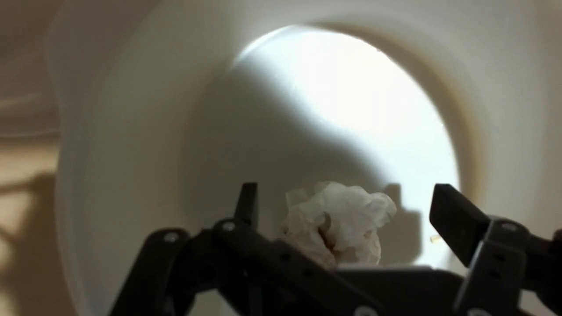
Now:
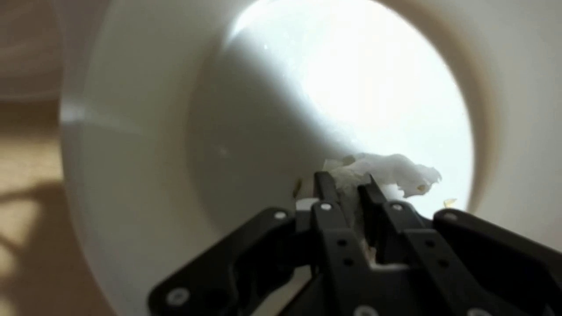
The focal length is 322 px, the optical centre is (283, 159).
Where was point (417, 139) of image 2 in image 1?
[404, 176]
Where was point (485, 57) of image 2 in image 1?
[470, 100]
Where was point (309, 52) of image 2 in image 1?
[300, 93]
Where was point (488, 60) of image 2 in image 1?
[473, 103]
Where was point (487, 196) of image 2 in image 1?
hidden
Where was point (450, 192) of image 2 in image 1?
hidden
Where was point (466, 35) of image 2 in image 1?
[452, 79]
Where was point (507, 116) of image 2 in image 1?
[491, 156]
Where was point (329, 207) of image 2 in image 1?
on the gripper
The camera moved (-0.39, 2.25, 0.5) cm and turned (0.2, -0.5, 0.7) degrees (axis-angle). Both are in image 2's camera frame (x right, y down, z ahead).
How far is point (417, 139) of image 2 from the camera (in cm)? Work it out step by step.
Same point in image 1: (404, 176)
Lens distortion: small
With the camera's turn undone = (404, 176) rotated by (-0.2, 0.5, -0.7) degrees = (407, 176)
Shift in y = 176 - 139 = 37 px
Pixels from centre = 176 - 159 = 17 px
Depth = (focal length × move down - pixels from centre × move ahead) / shift = (322 × 2.25 - 17 × 0.5) / 37 = (724.5 - 8.5) / 37 = 716 / 37 = 19.4 cm
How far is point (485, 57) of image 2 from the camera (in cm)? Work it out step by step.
Same point in image 1: (470, 100)
Lens distortion: small
With the camera's turn undone = (470, 100) rotated by (-0.2, 0.5, -0.7) degrees = (473, 99)
Shift in y = 99 - 57 = 42 px
Pixels from centre = 99 - 159 = -60 px
Depth = (focal length × move down - pixels from centre × move ahead) / shift = (322 × 2.25 - (-60) × 0.5) / 42 = (724.5 - (-30)) / 42 = 754.5 / 42 = 18.0 cm
